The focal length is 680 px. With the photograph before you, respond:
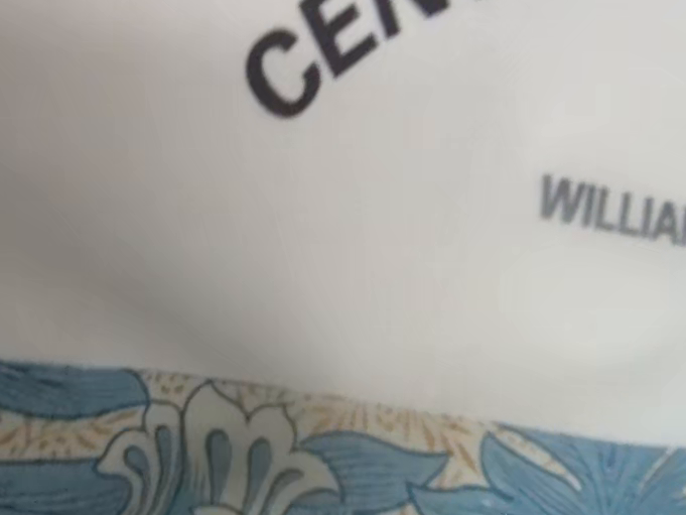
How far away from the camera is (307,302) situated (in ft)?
0.375

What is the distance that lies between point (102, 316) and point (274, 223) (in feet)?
0.102

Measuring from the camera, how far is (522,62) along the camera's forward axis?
0.372 ft

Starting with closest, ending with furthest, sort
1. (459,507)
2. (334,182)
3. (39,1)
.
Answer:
(39,1) → (334,182) → (459,507)

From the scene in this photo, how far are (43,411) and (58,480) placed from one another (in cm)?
1.1

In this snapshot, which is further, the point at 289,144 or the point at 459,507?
the point at 459,507

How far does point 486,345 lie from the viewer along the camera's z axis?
12.7 centimetres

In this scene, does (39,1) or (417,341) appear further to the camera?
(417,341)

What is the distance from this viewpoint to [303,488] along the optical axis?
122 millimetres

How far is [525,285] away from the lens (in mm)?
124

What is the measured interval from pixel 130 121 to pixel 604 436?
0.358ft

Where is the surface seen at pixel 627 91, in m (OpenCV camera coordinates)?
(0.047, -0.026, 0.122)

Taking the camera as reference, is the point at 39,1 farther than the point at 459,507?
No

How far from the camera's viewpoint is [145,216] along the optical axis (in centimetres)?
10.0

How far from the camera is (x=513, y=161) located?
116mm

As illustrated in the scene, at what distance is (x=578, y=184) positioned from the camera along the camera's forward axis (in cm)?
12.1

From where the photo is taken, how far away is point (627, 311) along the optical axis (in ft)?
0.433

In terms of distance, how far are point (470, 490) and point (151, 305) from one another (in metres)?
0.070

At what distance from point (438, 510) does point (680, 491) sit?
0.187ft

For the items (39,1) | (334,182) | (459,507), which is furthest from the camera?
(459,507)

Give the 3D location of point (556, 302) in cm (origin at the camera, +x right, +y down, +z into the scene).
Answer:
(3.7, 0.7, 12.7)

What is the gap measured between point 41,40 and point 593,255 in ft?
0.316

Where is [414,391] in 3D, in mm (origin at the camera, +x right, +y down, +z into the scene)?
(12, 23, 127)
